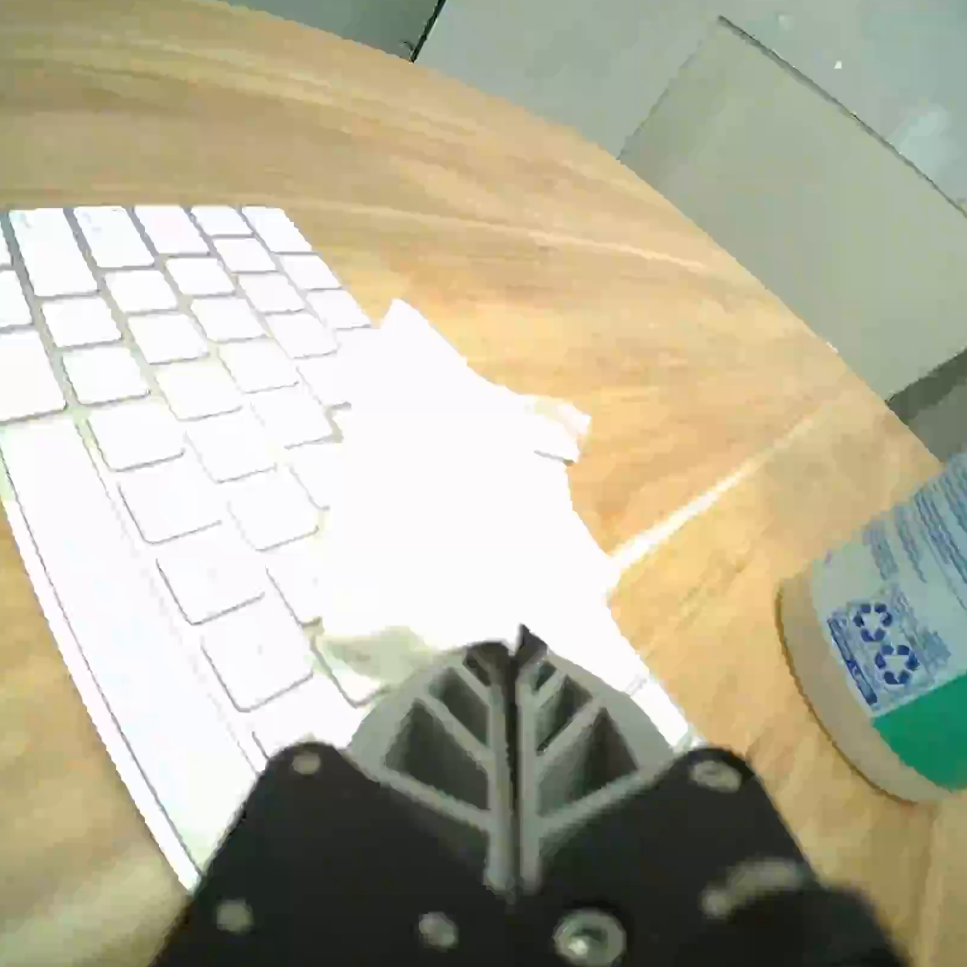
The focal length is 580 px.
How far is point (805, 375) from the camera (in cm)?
54.8
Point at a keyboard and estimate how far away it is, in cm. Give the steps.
Location: (145, 422)
Edges: (25, 566), (339, 463)
Size in the image = sqrt((339 - 25)**2 + (566 - 463)**2) = 330 px
Real size ~ 6.9 cm
Depth = focal length * real size / size in the image = 580 * 6.9 / 330 = 12.1 cm
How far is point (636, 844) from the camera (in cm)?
6.0
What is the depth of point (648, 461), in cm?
25.2
